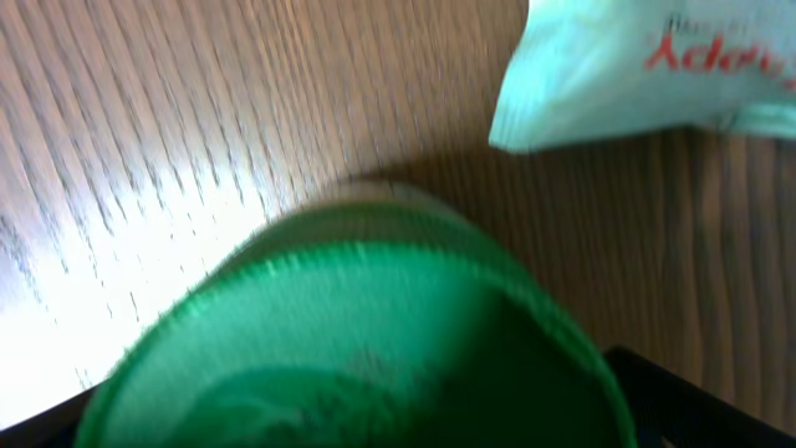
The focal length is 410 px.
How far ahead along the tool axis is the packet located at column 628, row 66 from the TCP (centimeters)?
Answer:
1.9 cm
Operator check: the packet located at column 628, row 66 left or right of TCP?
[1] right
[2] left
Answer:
1
